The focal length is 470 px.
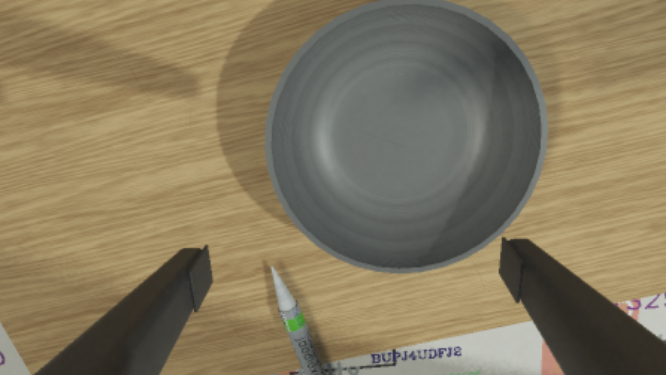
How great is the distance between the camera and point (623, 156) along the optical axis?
0.244 meters

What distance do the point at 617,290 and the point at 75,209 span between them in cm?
31.7

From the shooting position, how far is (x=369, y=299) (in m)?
0.278

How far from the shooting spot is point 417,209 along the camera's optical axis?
250 millimetres

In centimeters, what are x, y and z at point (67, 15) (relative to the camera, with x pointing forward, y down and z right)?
(23.1, -8.3, -12.7)

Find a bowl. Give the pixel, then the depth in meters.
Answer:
[406,135], 0.240 meters

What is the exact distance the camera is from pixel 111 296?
282mm

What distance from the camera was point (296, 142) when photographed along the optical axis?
0.232 metres

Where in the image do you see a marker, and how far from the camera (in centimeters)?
[312,369], 28.1 centimeters

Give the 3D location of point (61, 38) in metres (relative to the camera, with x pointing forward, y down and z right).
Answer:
(0.234, -0.073, -0.132)

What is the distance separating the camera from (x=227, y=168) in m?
0.253

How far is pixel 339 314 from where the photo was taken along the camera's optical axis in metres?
0.282

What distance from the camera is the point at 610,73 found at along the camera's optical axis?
0.230 metres
